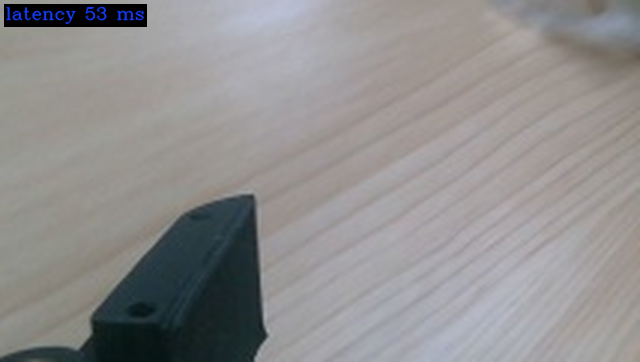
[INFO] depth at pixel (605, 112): 240 mm
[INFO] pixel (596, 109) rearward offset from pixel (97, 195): 34 mm
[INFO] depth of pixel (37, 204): 203 mm
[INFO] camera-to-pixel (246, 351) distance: 97 mm
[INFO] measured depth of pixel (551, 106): 241 mm
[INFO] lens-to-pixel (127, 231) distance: 198 mm
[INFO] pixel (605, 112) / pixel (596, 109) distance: 4 mm
